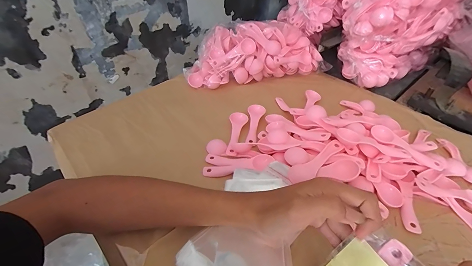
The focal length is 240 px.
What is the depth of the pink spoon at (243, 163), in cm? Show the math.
Edges: (202, 173), (274, 159)
True size across the line of sight ≈ 11.5 cm
Apparent size = √((274 - 202)² + (173 - 159)²) = 73 px
Depth = focal length · true size / apparent size = 240 · 11.5 / 73 = 37.8 cm
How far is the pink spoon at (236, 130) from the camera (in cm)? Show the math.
Edges: (240, 112), (227, 154)
True size across the line of sight ≈ 8.0 cm
Apparent size = √((240 - 227)² + (154 - 112)²) = 44 px
Depth = focal length · true size / apparent size = 240 · 8.0 / 44 = 43.6 cm
